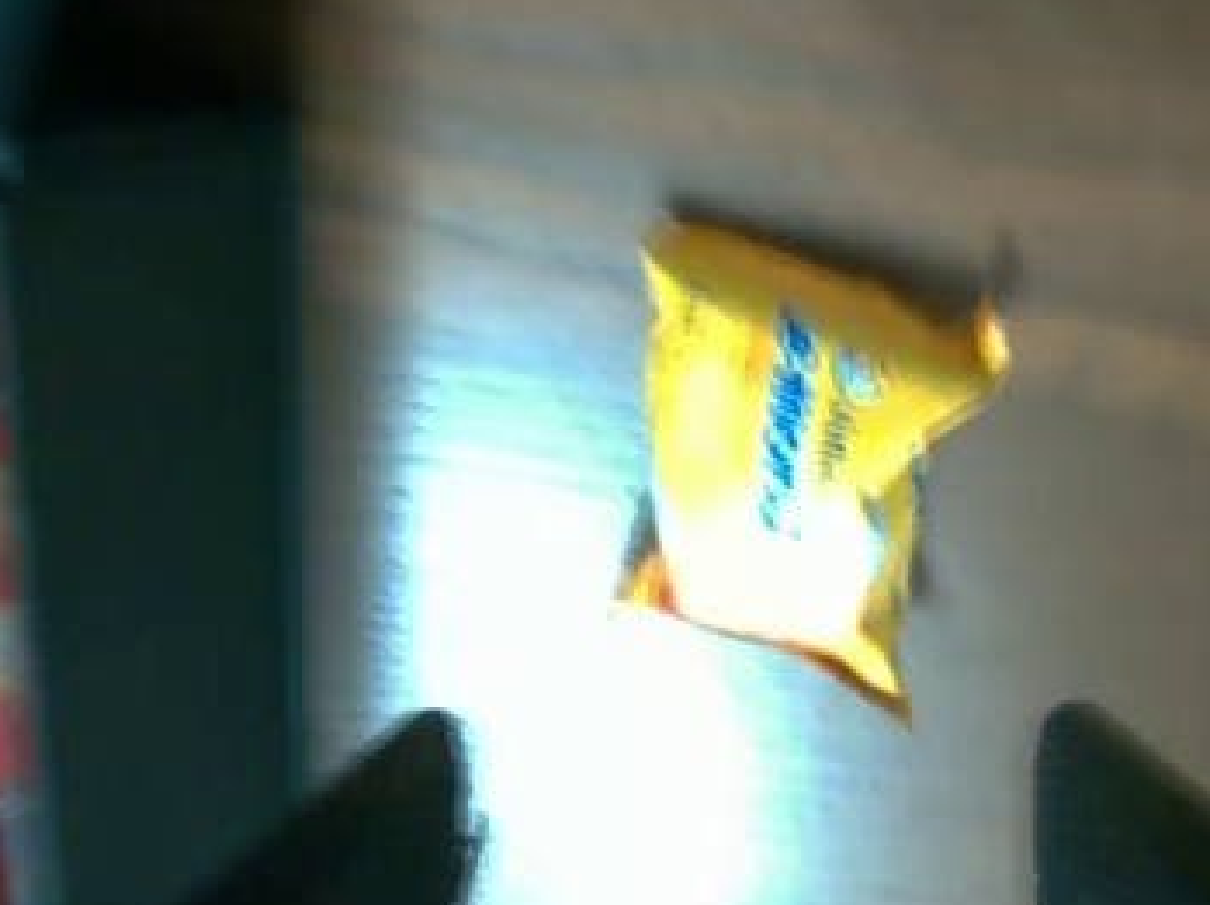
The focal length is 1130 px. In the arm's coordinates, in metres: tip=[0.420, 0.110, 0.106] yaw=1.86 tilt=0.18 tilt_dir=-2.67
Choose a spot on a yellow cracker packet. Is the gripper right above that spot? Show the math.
Yellow cracker packet: pixel (809, 383)
Spot straight below the gripper: (755, 463)
Gap right in the image ≈ 0.009 m
Gap up in the image ≈ 0.012 m
Image right, in the arm's axes = (cos(yaw), sin(yaw)) = (cos(1.86), sin(1.86)) = (-0.285, 0.958)
Image up, in the arm's axes = (-sin(yaw), cos(yaw)) = (-0.958, -0.285)
Move = gap right · image right + gap up · image up = 0.009 · (-0.285, 0.958) + 0.012 · (-0.958, -0.285) = (-0.014, 0.005) m
Target = tip + move = (0.420, 0.110) + (-0.014, 0.005) = (0.406, 0.115) m
Length of the move = √((-0.014)² + 0.005²) = 0.015 m
Lined up (within 0.02 m)? 0.015 < 0.02, so yes
